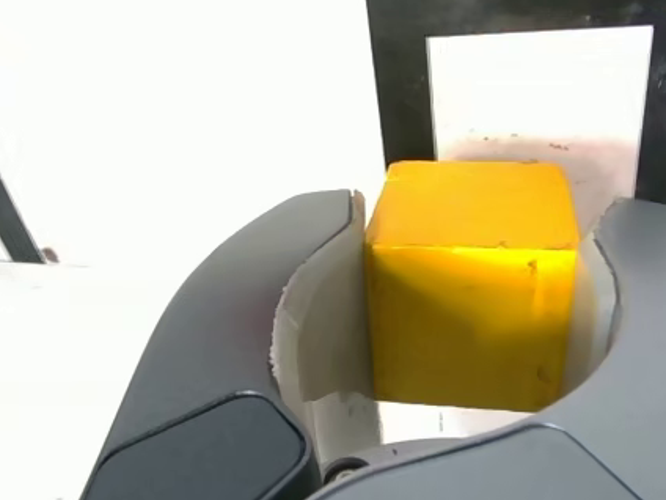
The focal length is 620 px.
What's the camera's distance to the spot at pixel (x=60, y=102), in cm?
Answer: 23.7 centimetres
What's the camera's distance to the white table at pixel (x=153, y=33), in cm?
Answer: 20.8 centimetres
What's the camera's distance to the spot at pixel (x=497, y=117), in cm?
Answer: 18.6 centimetres
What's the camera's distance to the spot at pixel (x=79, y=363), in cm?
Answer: 32.7 centimetres
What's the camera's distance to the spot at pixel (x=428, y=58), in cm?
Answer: 18.3 centimetres
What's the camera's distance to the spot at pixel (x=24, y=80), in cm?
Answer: 23.7 centimetres
